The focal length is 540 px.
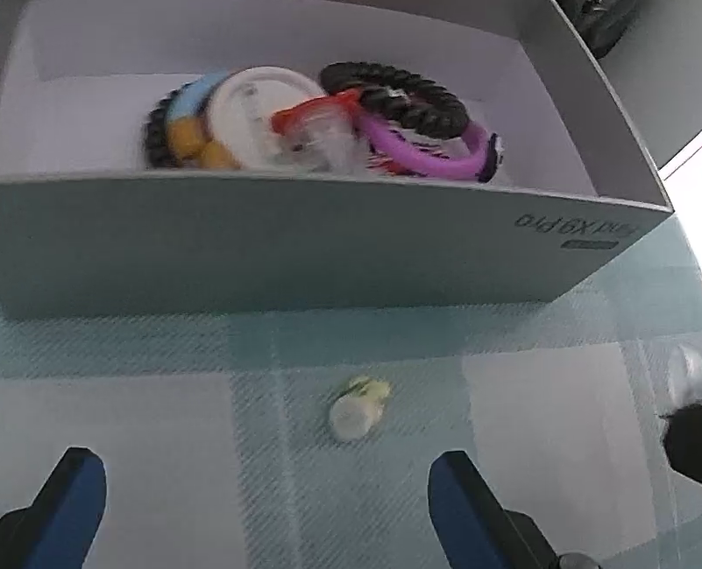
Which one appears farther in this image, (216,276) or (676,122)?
(676,122)

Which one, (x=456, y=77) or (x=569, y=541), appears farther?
(x=456, y=77)

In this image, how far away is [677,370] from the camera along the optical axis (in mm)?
132

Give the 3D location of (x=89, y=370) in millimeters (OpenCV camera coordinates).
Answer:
(-68, 22, 128)

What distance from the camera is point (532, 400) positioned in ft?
0.548

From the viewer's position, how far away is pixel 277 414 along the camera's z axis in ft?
0.457

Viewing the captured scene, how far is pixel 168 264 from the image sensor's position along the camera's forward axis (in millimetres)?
116

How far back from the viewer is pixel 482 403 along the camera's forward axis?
0.161 meters

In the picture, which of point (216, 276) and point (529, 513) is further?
point (529, 513)

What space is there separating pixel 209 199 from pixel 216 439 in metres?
0.067

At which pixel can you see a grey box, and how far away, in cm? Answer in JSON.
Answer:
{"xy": [292, 263], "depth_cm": 12.7}

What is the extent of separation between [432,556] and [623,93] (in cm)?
49.2

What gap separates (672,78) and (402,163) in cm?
39.6

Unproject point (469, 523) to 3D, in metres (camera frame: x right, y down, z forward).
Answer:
(0.023, 0.043, 0.091)

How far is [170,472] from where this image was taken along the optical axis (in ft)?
0.406

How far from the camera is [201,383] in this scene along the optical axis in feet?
0.448

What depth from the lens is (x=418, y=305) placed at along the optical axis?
0.166 m

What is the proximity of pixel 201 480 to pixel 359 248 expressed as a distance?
0.228ft
